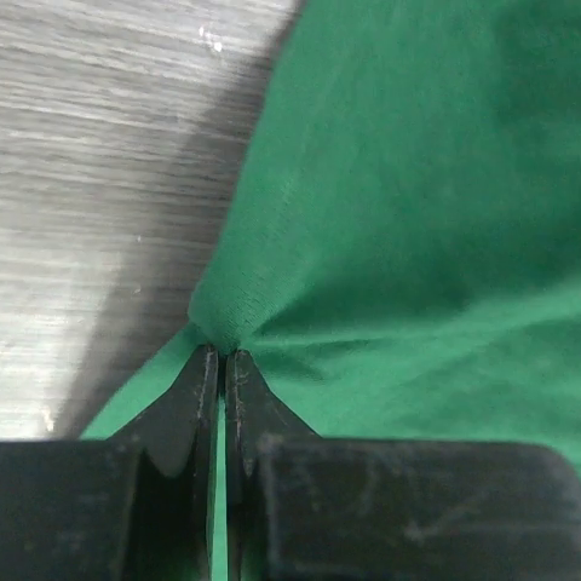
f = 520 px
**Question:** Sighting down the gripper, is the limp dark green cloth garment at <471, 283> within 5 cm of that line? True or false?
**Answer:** false

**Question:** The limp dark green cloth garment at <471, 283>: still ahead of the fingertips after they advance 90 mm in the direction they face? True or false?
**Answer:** false

